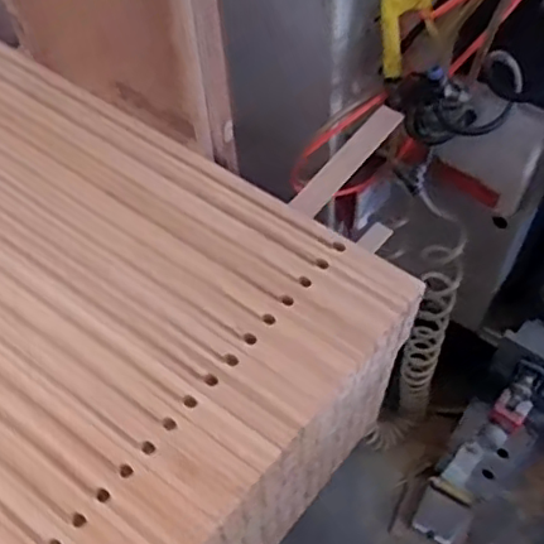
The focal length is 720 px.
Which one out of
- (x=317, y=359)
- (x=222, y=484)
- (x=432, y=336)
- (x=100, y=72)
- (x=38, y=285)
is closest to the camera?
(x=222, y=484)

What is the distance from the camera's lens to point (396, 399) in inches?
60.21

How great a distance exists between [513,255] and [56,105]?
0.757m

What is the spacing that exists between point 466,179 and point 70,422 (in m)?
0.586

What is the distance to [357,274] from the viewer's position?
2.082 feet

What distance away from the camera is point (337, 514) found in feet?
4.847

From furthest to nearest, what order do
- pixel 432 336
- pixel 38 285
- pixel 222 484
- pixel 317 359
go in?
pixel 432 336, pixel 38 285, pixel 317 359, pixel 222 484

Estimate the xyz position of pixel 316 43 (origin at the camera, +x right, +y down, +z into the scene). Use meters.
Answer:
(0.052, -0.267, 0.863)

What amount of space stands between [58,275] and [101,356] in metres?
0.101

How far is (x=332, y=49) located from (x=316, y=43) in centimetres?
2.1

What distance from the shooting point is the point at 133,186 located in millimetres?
703

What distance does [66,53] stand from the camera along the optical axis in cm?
77.6

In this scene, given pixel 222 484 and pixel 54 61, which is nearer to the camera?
pixel 222 484

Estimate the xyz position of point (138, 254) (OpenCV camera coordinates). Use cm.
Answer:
(-12.3, -1.6, 66.2)

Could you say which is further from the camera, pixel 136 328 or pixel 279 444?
pixel 136 328

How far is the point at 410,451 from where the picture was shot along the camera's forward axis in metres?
1.522

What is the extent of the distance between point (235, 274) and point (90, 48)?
283 millimetres

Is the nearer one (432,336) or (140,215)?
(140,215)

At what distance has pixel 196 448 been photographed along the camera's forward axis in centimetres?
54.7

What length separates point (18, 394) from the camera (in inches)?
22.92

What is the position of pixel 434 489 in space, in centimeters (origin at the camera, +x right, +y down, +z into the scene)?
(33.3, 44.3, 143.2)

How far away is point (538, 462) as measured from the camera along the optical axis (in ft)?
4.664

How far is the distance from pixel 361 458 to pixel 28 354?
40.78 inches
